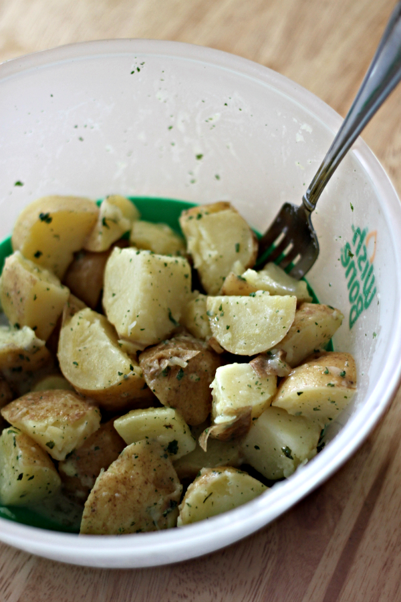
The overall length of the pale yellow potato seen at column 99, row 361 works out to 4.4 cm.
Side to side, the width of the potato skin seen at column 134, row 493 is about 4.2 cm.
The potato skin seen at column 134, row 493 appears at a camera distance of 27.1 cm.
Relative to the camera, the pale yellow potato seen at column 99, row 361 sits at a depth of 29.6 cm.
The actual distance between the potato skin seen at column 134, row 493 and the pale yellow potato seen at column 99, row 361 is close to 5.5 cm.
